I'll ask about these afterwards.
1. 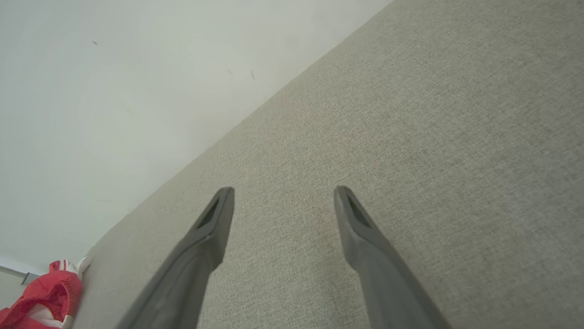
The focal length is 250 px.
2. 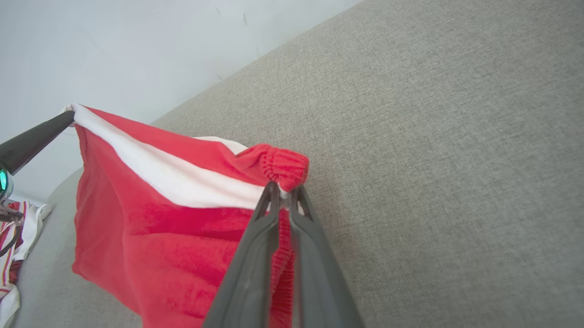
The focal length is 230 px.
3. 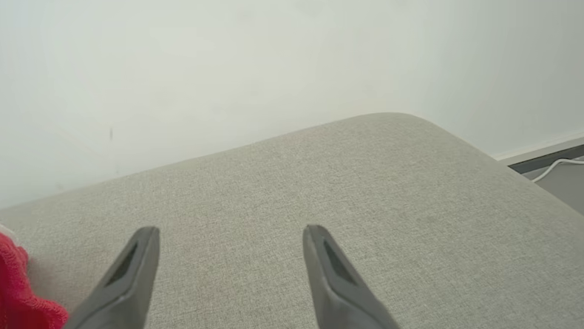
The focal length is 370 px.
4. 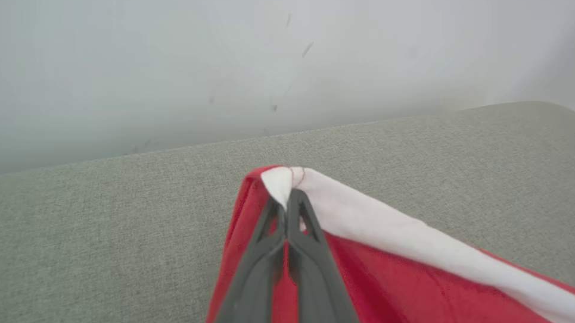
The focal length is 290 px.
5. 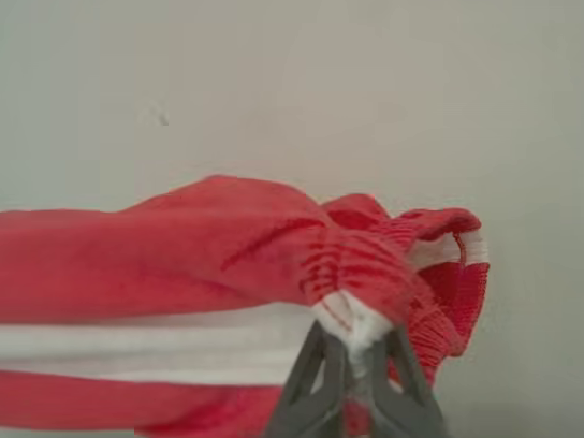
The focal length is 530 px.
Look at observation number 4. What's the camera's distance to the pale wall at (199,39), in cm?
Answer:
Approx. 29 centimetres.
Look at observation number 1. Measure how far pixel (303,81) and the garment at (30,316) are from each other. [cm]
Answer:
Approx. 55 centimetres.
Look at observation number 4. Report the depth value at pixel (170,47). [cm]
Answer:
Approx. 29 centimetres.
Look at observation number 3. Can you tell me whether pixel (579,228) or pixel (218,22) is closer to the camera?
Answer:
Pixel (579,228).
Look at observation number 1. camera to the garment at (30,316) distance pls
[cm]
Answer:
Approx. 36 centimetres.
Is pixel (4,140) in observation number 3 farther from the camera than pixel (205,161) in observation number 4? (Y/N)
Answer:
Y.
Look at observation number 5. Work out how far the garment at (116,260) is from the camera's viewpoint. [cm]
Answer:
Approx. 13 centimetres.
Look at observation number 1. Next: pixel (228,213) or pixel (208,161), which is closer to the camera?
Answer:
Pixel (228,213).
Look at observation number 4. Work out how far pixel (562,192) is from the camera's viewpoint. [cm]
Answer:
Approx. 27 centimetres.
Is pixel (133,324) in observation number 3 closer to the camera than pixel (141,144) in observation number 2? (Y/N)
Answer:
Y.
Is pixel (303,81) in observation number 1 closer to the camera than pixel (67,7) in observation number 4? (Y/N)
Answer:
N.
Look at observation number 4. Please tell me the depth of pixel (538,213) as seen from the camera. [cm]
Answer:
Approx. 24 centimetres.
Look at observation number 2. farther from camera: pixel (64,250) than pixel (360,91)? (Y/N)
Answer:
Y.
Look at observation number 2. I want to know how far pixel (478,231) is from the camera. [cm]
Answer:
Approx. 10 centimetres.
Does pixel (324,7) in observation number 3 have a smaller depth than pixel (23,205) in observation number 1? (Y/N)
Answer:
Y.
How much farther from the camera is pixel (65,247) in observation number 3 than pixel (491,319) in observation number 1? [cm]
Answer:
20 centimetres.
